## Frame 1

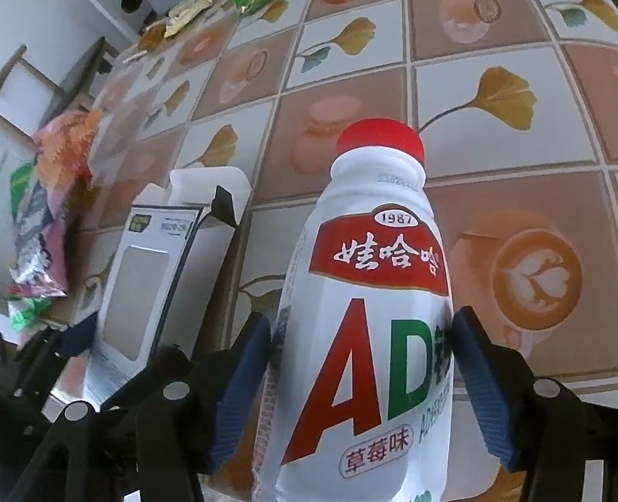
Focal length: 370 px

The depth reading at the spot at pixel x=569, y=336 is 114 mm.
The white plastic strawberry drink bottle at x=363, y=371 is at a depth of 97 mm.
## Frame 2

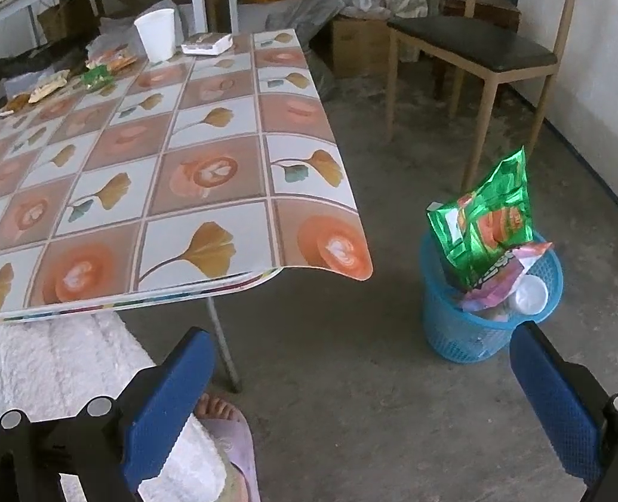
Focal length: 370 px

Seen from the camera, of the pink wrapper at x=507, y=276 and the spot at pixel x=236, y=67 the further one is the spot at pixel x=236, y=67.
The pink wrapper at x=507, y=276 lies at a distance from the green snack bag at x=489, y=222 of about 138 mm.
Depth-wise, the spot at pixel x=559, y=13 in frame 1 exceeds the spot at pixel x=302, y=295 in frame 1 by 54 mm.
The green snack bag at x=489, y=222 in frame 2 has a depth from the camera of 524 mm.
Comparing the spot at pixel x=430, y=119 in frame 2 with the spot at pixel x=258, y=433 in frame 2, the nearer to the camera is the spot at pixel x=258, y=433 in frame 2.
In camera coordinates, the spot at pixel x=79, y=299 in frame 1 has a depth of 293 mm.
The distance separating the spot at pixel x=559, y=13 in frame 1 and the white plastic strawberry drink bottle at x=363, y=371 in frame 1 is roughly 258 mm.
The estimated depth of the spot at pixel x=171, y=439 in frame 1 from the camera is 69 mm.
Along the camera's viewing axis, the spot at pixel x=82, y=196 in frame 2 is 297 mm out.
